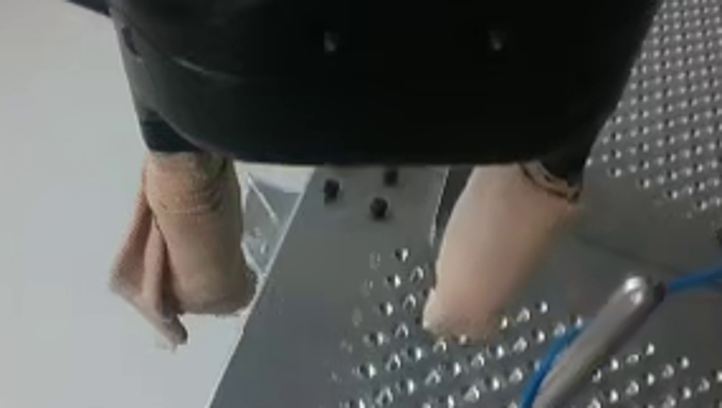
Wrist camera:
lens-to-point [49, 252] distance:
14.6 inches
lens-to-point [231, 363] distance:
13.6 inches
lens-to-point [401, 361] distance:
14.8 inches
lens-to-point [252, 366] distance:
13.6 inches
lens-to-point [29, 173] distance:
15.9 inches
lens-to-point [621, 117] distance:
22.6 inches
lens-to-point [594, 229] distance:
18.8 inches
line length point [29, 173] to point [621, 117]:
15.9 inches
